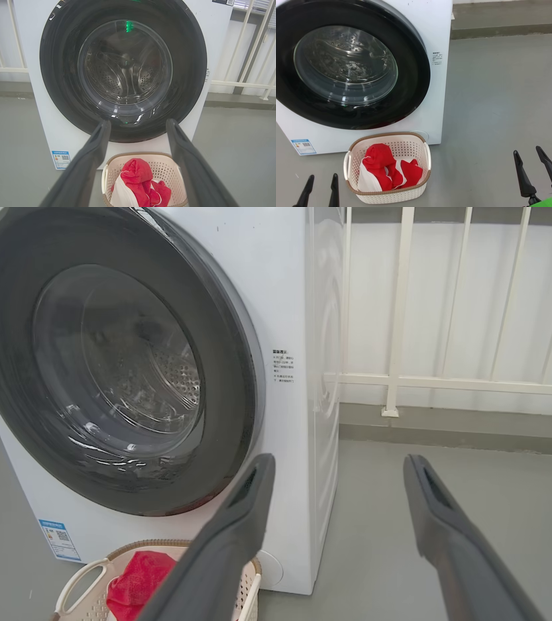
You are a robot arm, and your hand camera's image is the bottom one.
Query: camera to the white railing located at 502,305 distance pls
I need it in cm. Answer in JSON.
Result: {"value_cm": 117.9}
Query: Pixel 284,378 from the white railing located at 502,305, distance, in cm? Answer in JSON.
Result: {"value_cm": 118.0}
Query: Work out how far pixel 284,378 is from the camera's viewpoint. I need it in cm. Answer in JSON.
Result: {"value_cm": 48.2}
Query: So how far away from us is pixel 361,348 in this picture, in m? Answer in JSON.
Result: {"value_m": 1.391}
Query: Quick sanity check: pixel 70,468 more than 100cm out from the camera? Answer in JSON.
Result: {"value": false}
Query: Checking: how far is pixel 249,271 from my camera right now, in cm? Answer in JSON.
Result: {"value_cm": 44.6}
